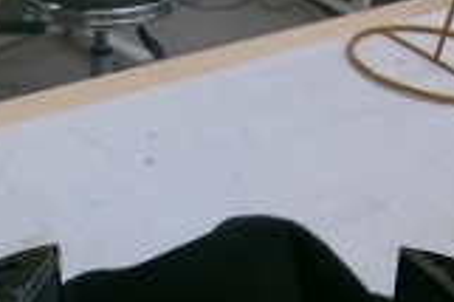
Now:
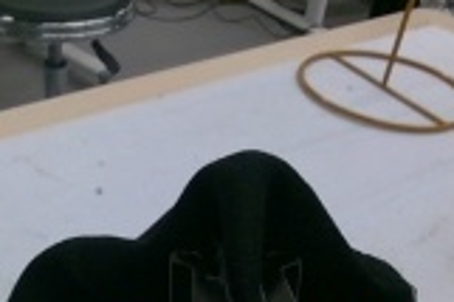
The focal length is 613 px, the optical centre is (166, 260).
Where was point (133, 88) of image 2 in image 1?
[181, 65]
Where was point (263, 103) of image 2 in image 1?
[312, 77]
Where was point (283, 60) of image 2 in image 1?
[332, 36]
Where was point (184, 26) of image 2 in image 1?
[228, 15]
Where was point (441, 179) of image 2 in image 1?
out of view
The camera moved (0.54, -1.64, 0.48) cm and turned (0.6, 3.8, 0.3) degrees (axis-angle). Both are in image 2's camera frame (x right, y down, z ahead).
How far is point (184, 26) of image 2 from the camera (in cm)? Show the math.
Same point in image 1: (228, 15)
Lens distortion: small
With the camera's turn undone = (228, 15) rotated by (-0.6, -3.8, -0.3) degrees = (186, 23)
Parallax in y = 23 − 26 = -3 px, too small to triangulate
Estimated depth ≈ 230.0 cm
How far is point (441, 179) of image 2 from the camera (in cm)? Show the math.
Same point in image 1: out of view, so can't triangulate
Estimated depth ≈ 45.0 cm
